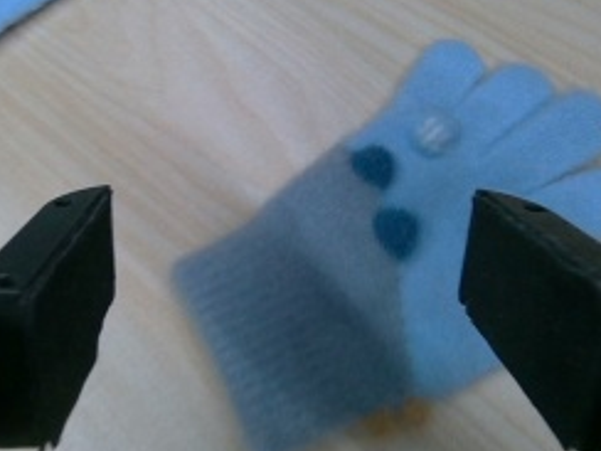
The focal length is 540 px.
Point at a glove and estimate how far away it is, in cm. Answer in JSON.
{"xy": [321, 292], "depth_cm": 13.8}
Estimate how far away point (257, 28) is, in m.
0.18
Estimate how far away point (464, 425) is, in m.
0.14
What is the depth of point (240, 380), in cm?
13.4
